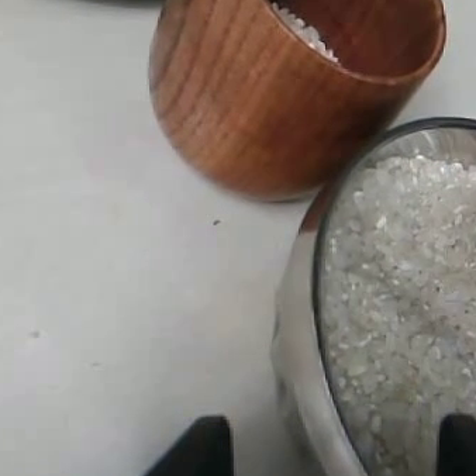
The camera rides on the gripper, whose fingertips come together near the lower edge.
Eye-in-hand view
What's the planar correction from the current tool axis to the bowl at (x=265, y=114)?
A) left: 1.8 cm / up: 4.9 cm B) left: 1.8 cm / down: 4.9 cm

A)

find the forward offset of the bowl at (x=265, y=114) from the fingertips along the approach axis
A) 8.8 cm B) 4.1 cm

A)

